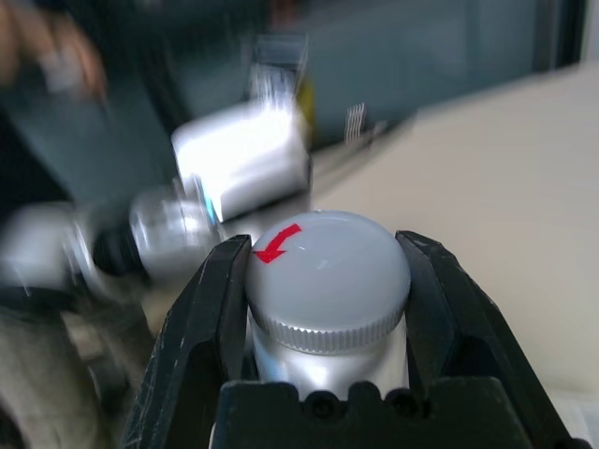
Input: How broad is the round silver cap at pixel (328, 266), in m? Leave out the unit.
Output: 0.047
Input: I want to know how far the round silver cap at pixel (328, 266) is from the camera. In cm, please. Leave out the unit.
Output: 10.7
